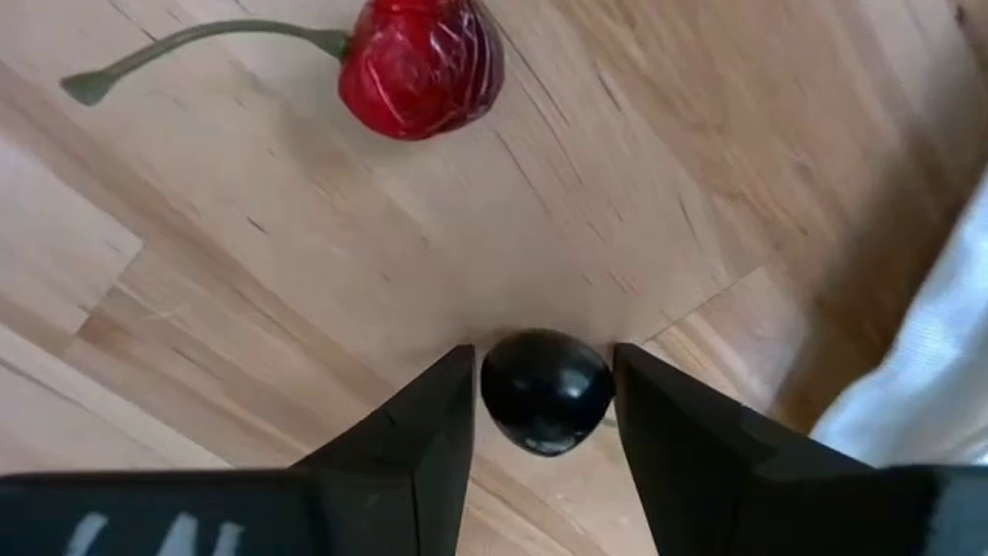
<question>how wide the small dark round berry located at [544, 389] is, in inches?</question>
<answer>The width of the small dark round berry located at [544, 389] is 1.0 in.</answer>
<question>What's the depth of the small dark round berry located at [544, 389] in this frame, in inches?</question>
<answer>In camera coordinates, the small dark round berry located at [544, 389] has a depth of 3.7 in.</answer>
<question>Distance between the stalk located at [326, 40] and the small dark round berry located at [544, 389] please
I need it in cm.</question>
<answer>The distance of the stalk located at [326, 40] from the small dark round berry located at [544, 389] is about 7.1 cm.</answer>
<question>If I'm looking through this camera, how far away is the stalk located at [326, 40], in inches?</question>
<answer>From where the picture was taken, the stalk located at [326, 40] is about 3.2 in away.</answer>
